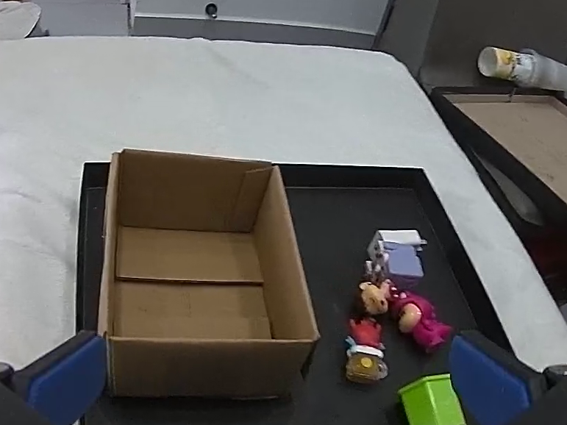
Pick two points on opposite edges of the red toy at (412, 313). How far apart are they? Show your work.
Real span: about 7.7 cm
Opposite edges: (388, 283), (438, 345)
Apparent span = sqrt((438 - 388)^2 + (345 - 283)^2) = 80 px
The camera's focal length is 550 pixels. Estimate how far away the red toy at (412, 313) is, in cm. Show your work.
Distance = focal length * real span / apparent span = 550 * 7.7 / 80 = 52.9 cm
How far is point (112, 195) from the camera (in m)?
0.431
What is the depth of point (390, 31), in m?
1.921
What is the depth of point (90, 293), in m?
0.471
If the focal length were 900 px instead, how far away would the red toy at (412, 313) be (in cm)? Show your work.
Distance = focal length * real span / apparent span = 900 * 7.7 / 80 = 86.6 cm
